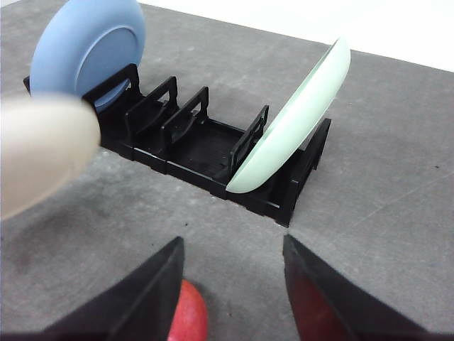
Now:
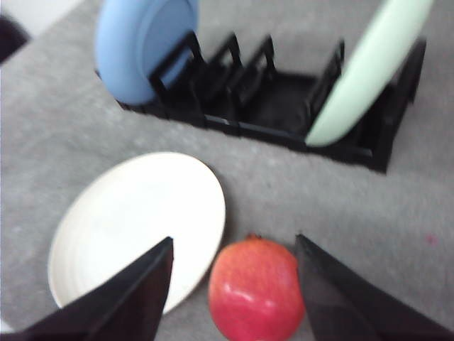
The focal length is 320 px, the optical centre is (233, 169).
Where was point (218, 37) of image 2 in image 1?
[159, 75]
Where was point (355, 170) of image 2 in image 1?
[264, 220]
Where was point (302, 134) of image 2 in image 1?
[224, 180]
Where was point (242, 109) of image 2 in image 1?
[172, 147]
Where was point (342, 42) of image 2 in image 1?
[267, 105]
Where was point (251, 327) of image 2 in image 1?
out of view
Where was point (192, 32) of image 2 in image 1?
[134, 65]
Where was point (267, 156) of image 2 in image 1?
[189, 196]
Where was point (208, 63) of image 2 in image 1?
[144, 97]
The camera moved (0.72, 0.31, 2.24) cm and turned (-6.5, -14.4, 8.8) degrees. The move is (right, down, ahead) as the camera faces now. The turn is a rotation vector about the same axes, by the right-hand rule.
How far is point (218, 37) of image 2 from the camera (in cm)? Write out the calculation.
Same point in image 1: (159, 75)
Lens distortion: small
Without the rotation = (159, 75) rotated by (6.5, 14.4, -8.8) degrees = (223, 44)
Disparity in y = 44 − 37 = 7 px, too small to triangulate
Depth by eye ≈ 56.2 cm
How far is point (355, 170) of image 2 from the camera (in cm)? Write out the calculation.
Same point in image 1: (264, 220)
Lens distortion: small
Without the rotation = (264, 220) rotated by (6.5, 14.4, -8.8) degrees = (353, 173)
Disparity in y = 173 − 170 = 3 px, too small to triangulate
Depth by eye ≈ 33.8 cm
